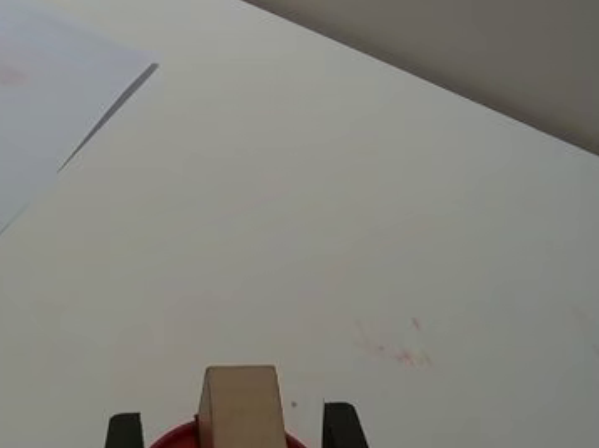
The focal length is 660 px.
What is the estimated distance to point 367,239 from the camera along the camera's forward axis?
0.29m

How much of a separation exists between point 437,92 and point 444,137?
0.04 m

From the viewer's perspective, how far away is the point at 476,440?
24.0cm

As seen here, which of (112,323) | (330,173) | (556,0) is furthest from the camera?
(556,0)

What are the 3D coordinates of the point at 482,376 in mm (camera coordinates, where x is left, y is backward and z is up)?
(-70, -261, -60)

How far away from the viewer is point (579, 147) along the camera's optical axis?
0.41m

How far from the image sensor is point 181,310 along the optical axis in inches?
9.28

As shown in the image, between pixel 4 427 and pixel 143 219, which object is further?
pixel 143 219

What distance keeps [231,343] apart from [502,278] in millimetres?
133

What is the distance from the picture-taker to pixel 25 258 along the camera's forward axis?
0.23 metres

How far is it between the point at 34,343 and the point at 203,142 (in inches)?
4.86

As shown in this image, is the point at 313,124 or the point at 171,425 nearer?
the point at 171,425

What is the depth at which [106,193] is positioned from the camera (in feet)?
0.85

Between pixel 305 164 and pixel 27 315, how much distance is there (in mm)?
145

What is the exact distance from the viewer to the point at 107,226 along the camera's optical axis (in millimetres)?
250

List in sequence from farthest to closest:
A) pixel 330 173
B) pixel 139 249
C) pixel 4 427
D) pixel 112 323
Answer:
pixel 330 173
pixel 139 249
pixel 112 323
pixel 4 427

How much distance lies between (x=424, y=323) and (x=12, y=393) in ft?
0.52

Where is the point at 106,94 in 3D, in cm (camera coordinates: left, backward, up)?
(8.8, -29.4, 5.9)

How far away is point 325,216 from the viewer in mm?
290

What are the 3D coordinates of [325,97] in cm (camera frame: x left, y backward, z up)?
(-1.2, -34.3, 6.4)

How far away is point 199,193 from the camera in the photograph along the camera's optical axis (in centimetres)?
27.6

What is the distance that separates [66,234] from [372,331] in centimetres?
12.3

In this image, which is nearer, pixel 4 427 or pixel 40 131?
pixel 4 427
